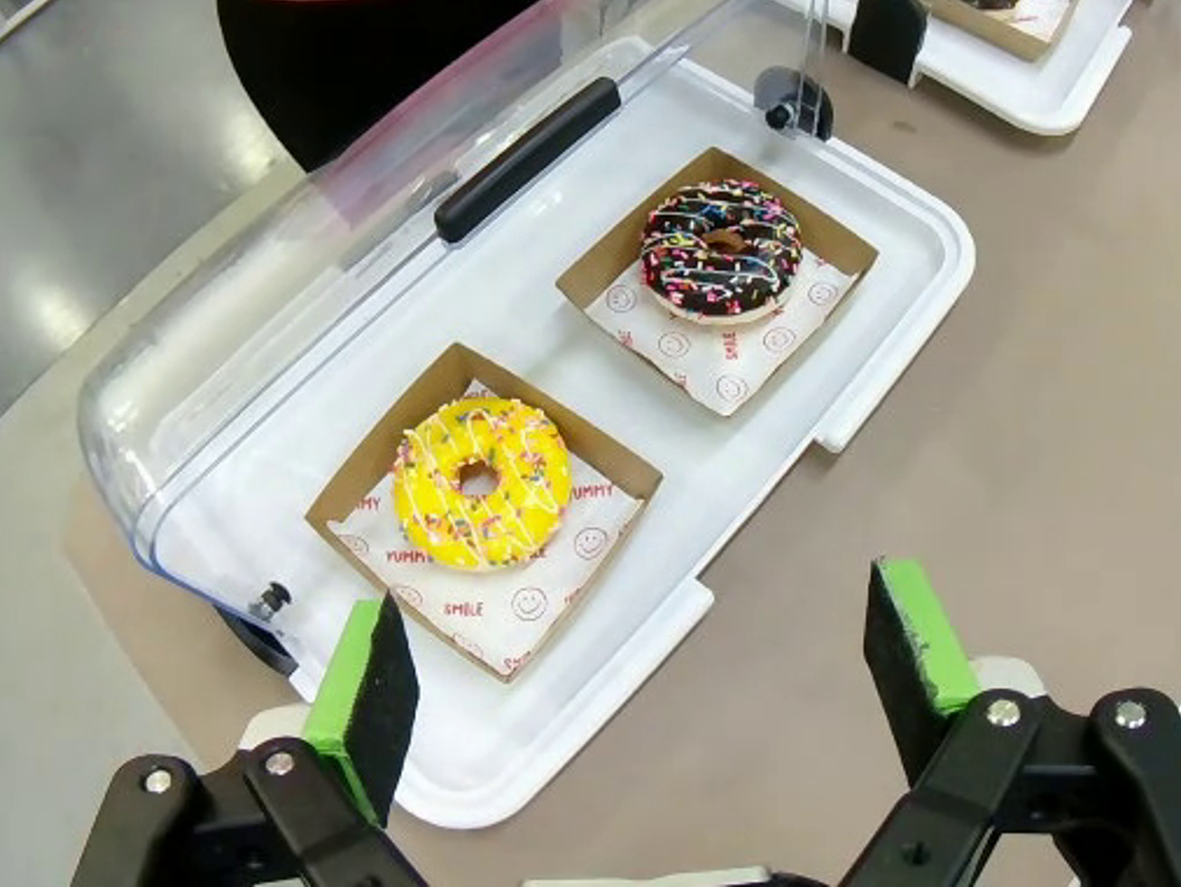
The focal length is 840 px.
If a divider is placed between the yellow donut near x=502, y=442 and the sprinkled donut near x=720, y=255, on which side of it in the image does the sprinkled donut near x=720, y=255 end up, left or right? right
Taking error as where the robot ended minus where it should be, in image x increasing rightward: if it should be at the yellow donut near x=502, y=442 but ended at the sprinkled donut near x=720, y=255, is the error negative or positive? positive
